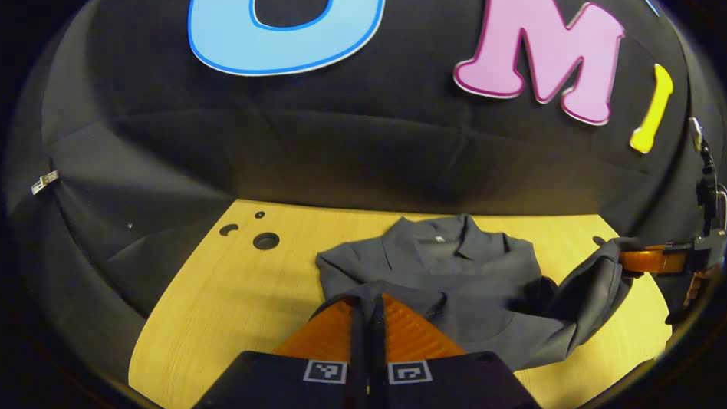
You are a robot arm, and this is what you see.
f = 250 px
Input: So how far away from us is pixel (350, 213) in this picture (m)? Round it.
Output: Roughly 0.56 metres.
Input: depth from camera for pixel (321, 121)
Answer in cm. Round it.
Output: Approximately 36 centimetres.
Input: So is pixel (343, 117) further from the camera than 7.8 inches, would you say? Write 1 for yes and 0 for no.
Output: 1
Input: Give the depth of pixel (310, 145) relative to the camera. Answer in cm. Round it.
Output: That's 40 centimetres.
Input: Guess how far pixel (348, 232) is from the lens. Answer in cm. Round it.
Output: Somewhere near 50 centimetres.
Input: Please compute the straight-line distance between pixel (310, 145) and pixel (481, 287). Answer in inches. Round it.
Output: Roughly 16 inches in a straight line.
